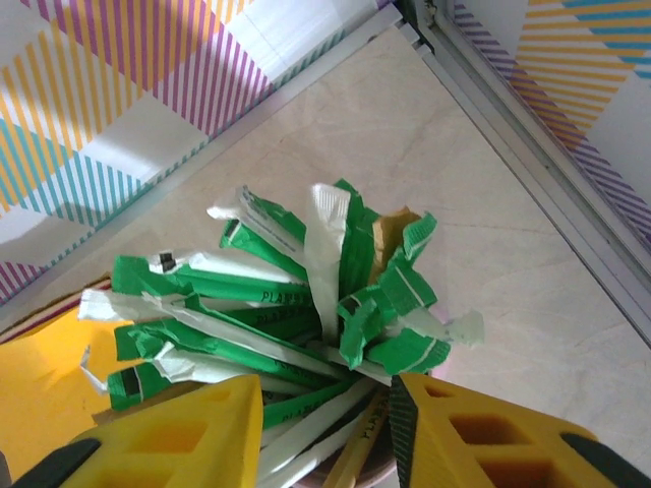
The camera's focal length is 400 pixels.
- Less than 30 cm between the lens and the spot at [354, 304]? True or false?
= true
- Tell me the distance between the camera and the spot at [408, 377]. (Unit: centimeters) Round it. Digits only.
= 9
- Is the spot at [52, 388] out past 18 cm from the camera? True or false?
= true
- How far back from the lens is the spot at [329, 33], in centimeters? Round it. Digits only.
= 39
